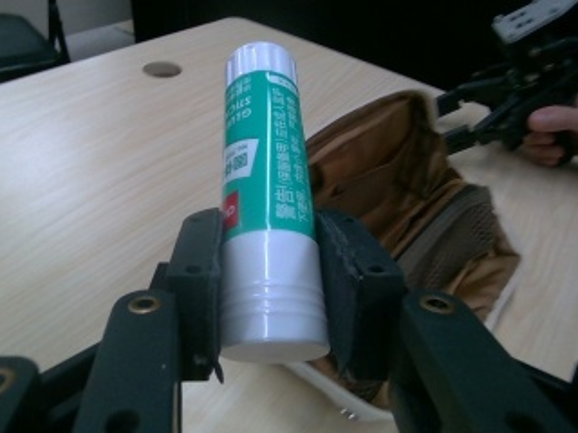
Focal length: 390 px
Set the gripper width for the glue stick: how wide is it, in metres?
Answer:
About 0.023m
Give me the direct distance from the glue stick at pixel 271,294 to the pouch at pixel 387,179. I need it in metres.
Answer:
About 0.253m
